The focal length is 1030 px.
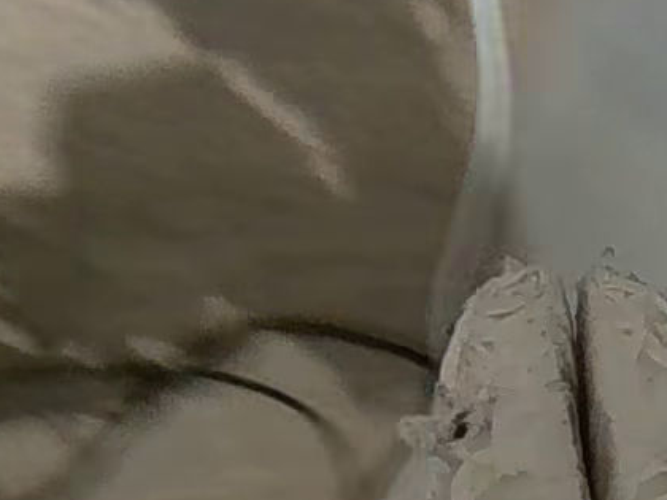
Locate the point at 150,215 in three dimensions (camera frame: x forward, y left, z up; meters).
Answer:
(0.634, 0.106, 0.019)

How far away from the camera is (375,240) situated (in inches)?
27.18

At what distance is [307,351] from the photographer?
0.718 m

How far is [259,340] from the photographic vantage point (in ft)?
2.302

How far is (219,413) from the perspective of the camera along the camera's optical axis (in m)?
0.724

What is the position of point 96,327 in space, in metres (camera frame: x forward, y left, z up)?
(0.664, 0.145, -0.050)

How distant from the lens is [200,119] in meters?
0.613

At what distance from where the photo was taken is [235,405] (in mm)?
724

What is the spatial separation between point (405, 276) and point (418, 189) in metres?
0.065

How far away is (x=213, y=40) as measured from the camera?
23.34 inches

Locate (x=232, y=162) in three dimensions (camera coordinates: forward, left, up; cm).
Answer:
(63.1, 5.7, 5.0)

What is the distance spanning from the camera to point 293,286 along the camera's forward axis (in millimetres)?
688

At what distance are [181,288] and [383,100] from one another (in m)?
0.172

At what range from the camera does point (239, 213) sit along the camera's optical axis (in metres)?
0.650
